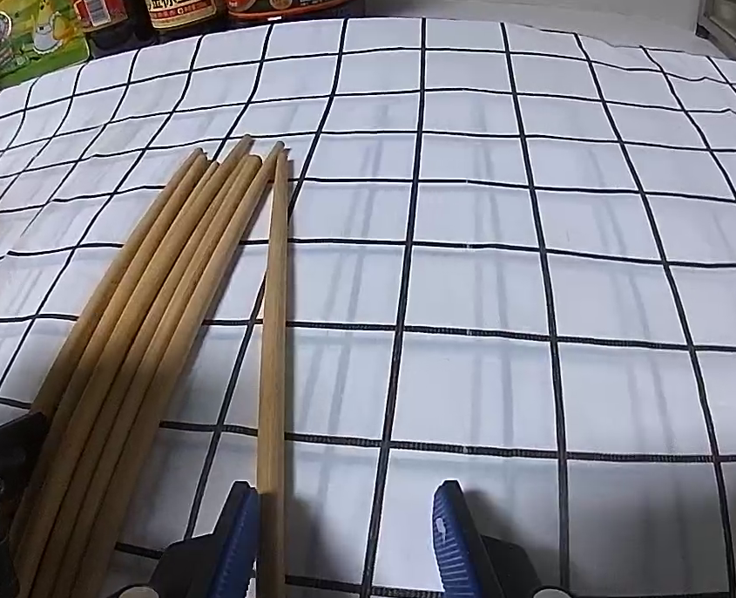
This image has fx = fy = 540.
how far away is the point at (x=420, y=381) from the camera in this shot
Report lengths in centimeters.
14.9
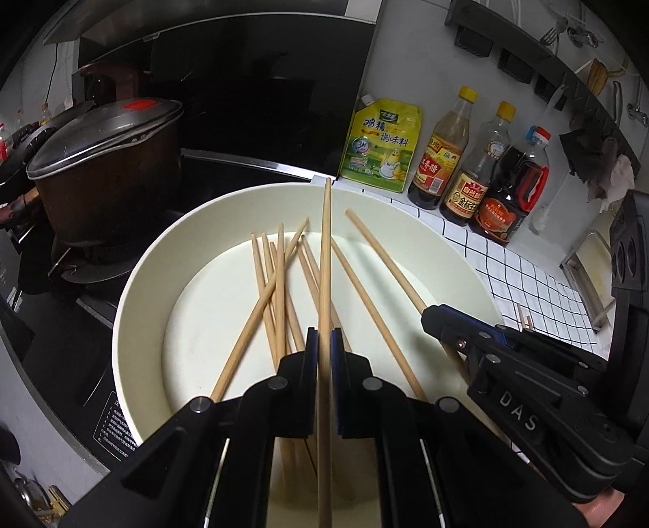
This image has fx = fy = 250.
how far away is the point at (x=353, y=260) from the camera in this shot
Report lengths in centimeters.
26.2
